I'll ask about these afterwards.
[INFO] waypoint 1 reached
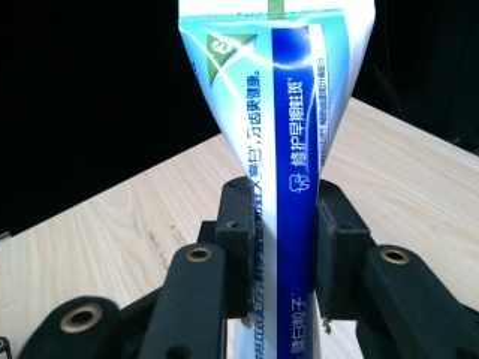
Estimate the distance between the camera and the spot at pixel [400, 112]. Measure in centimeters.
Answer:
I'd estimate 128.1 cm.
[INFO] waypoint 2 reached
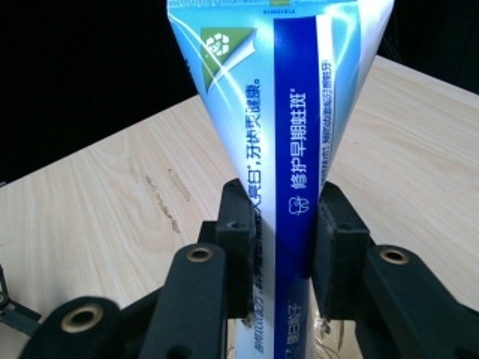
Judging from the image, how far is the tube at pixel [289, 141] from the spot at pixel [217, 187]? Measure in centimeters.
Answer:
Best guess: 24.1 cm.
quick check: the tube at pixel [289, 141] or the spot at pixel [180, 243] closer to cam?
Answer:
It's the tube at pixel [289, 141].
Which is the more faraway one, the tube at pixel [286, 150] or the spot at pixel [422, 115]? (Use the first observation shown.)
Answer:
It's the spot at pixel [422, 115].
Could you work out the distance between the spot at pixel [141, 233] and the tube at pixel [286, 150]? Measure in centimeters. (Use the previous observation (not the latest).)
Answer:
I'd say 30.9 cm.
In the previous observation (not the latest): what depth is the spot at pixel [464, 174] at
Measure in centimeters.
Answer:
Depth: 33.2 cm.
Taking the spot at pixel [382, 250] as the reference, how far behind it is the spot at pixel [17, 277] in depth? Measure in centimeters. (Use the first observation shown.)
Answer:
By about 28.2 cm.
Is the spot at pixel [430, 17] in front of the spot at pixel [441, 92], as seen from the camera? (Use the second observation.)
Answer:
no
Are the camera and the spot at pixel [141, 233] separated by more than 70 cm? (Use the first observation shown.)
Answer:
no
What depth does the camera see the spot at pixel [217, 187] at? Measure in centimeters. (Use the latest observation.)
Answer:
It's about 31.9 cm away.
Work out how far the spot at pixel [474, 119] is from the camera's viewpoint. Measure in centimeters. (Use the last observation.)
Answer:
It's about 31.4 cm away.
